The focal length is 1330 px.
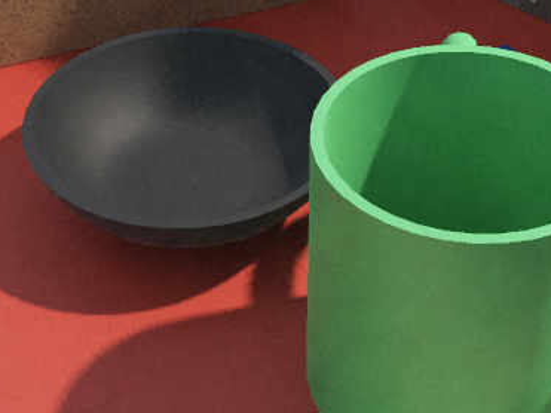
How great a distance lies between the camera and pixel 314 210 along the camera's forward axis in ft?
1.027

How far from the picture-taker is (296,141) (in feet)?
1.380

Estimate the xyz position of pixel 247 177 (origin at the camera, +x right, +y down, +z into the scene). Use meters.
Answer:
(-0.009, -0.009, 0.417)

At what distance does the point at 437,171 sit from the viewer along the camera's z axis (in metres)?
0.360

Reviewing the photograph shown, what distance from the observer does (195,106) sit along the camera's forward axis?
438 millimetres

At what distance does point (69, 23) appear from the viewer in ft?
1.534

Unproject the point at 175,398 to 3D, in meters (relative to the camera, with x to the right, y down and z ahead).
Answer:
(-0.027, 0.051, 0.354)

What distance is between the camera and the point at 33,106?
0.405 m

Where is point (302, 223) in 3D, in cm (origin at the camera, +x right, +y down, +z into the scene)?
(0.8, 0.5, 40.7)

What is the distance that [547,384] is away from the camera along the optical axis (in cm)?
32.0

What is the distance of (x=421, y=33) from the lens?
19.06 inches

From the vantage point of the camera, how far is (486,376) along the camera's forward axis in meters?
0.309
